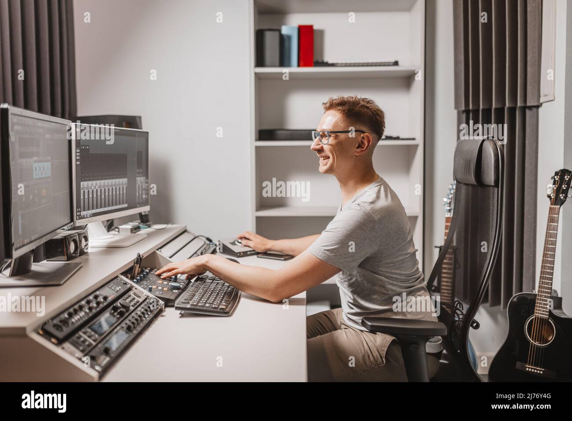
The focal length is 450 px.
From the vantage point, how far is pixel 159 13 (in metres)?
2.72

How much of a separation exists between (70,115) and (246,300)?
1794mm

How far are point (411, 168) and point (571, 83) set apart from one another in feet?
3.08

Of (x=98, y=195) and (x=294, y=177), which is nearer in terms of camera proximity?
(x=98, y=195)

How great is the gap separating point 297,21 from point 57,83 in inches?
55.0

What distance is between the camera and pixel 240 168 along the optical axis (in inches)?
110

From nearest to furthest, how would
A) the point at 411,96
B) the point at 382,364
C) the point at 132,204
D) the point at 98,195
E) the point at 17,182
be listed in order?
the point at 17,182 < the point at 382,364 < the point at 98,195 < the point at 132,204 < the point at 411,96

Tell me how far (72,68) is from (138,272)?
1.67 metres

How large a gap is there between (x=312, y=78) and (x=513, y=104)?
1.11m

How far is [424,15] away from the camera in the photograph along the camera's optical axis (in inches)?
95.9

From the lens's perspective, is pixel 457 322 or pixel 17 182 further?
pixel 457 322

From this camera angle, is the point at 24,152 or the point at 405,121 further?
the point at 405,121

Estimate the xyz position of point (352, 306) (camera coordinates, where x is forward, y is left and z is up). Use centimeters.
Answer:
(154, -23, -33)

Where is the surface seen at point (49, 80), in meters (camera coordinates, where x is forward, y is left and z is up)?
(2.36, 1.23, 0.68)

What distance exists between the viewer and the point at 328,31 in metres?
2.72

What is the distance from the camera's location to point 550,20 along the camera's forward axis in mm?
2058

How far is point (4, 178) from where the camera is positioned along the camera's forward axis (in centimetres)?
103

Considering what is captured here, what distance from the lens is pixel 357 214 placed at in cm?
141

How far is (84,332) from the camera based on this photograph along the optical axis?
1062 mm

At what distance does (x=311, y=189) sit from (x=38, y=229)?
1796 millimetres

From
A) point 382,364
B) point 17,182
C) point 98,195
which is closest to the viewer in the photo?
point 17,182

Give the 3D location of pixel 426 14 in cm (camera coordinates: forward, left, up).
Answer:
(269, -83, 116)

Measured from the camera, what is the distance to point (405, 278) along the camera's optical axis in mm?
1513
